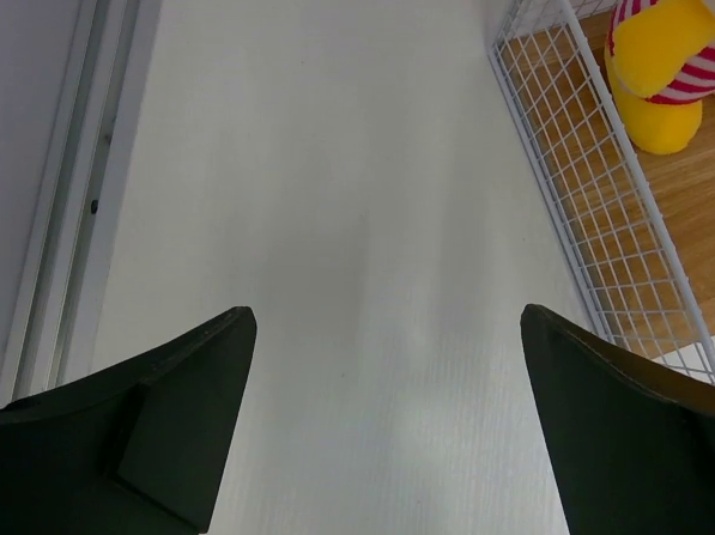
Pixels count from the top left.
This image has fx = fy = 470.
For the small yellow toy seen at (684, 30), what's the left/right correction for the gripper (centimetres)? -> Right 11.2 centimetres
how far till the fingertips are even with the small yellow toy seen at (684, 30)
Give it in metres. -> Around 0.098 metres
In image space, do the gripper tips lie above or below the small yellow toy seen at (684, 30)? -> Below
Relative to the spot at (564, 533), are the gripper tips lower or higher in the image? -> Higher
